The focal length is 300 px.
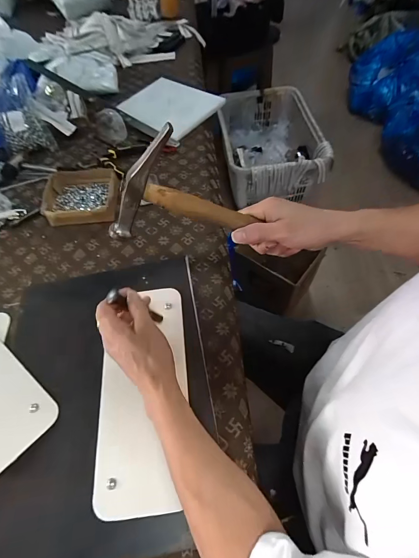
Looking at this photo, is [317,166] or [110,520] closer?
[110,520]

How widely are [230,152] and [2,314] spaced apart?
3.749ft

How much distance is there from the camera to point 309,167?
1.289m

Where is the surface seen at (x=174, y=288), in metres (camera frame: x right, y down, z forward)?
(-0.059, 0.017, 0.511)

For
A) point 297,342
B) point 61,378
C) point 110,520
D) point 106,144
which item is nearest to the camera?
point 110,520

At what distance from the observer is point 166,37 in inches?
40.97

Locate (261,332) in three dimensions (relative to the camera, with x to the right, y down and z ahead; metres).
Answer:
(0.105, 0.109, 0.610)

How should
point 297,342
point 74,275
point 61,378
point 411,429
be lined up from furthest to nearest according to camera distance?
point 297,342 → point 74,275 → point 61,378 → point 411,429

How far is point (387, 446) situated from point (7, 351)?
0.512m

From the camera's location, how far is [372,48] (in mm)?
1975

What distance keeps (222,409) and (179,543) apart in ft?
0.494

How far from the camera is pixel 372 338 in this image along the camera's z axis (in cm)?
30.7

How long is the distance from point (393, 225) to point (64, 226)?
57.8 cm

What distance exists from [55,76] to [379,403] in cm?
105.9

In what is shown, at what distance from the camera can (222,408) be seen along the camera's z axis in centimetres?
41.5

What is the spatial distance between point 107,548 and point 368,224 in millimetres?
492

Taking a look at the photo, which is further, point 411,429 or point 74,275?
point 74,275

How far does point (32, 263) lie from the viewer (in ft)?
1.851

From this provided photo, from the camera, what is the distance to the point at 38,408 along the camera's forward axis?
41.5cm

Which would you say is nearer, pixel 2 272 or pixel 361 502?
pixel 361 502

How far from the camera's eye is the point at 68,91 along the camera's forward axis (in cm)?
79.1

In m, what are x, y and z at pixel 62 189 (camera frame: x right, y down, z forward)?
(-0.324, -0.196, 0.661)

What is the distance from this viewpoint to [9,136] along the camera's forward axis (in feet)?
2.284
